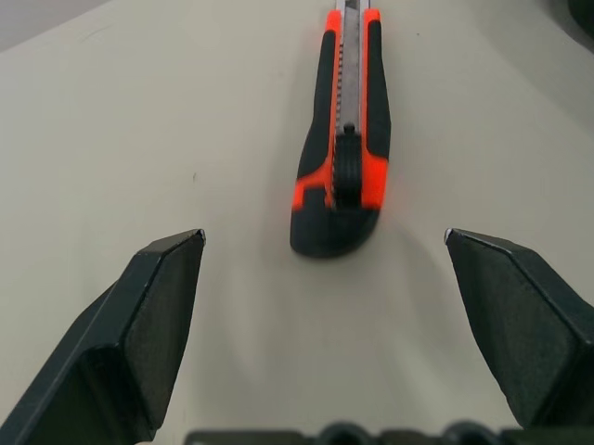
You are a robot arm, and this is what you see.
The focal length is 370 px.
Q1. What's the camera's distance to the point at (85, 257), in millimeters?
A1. 170 mm.

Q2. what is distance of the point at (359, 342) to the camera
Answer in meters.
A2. 0.136 m.

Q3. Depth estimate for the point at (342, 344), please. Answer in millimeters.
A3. 137 mm.

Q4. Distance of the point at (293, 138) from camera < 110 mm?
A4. No.

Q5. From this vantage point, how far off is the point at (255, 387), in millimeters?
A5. 135 mm.

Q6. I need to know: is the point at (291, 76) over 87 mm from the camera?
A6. Yes.

